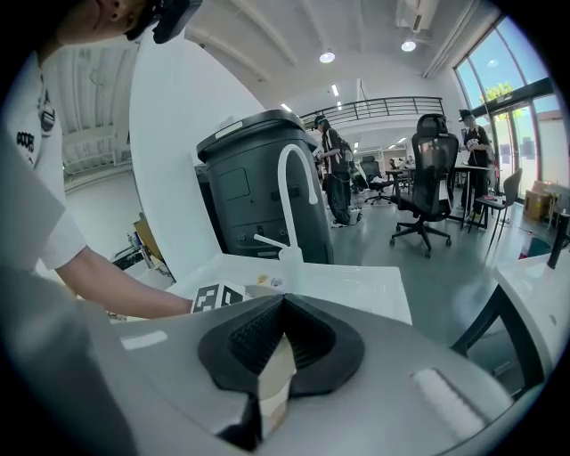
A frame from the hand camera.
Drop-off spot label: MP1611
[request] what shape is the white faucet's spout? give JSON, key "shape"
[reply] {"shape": "curved arch"}
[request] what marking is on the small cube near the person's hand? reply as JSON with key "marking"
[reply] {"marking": "black and white fiducial-style squares"}
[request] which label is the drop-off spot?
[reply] MP1611
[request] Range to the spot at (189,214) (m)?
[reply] 0.504 m
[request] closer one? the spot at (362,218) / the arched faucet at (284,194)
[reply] The arched faucet at (284,194)
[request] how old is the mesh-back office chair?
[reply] The photo can't show how old the chair is.
